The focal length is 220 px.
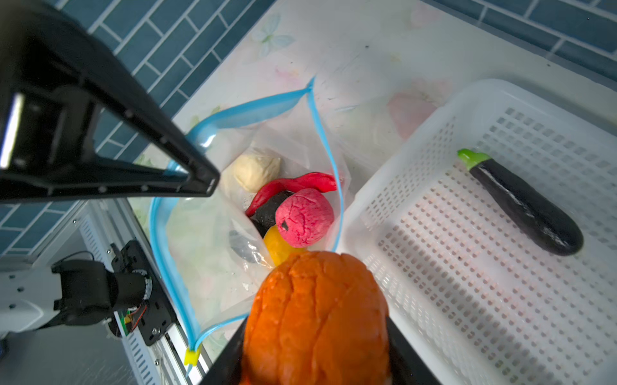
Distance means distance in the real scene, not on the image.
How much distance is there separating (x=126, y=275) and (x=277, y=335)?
478 millimetres

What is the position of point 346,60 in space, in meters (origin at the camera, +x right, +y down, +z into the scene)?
(0.065, -0.262, 0.430)

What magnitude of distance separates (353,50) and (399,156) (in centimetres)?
28.8

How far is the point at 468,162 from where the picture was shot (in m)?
0.308

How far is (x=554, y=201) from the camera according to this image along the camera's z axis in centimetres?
27.3

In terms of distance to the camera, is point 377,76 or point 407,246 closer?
point 407,246

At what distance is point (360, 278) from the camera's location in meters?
0.082

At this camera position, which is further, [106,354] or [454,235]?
[106,354]

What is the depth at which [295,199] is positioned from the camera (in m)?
0.263

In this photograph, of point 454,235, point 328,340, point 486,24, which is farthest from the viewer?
point 486,24

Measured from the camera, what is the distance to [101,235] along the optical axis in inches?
19.66

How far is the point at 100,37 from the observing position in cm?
39.8

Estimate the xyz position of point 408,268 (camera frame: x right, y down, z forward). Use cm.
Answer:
(14.1, 9.4, 32.6)

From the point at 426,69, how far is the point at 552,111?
209 mm

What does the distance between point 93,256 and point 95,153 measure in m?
0.576

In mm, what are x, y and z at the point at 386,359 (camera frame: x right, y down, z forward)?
(23, 47, 69)

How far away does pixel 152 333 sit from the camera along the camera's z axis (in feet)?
1.326

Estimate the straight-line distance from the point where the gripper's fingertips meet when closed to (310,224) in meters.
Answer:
0.160

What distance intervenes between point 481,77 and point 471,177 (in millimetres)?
163

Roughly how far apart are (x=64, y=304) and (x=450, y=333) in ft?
1.692

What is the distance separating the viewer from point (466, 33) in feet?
1.238

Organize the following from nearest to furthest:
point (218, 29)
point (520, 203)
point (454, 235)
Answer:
point (520, 203), point (454, 235), point (218, 29)

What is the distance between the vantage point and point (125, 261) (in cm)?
44.9

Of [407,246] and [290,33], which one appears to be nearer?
[407,246]

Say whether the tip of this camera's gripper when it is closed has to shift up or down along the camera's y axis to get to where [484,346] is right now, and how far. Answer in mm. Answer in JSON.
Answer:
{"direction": "down", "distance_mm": 124}

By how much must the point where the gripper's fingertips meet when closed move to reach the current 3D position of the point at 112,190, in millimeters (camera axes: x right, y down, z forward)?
(-90, -55, 3)

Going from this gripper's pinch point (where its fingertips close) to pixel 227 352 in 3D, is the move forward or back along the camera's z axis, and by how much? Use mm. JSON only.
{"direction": "back", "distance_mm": 21}
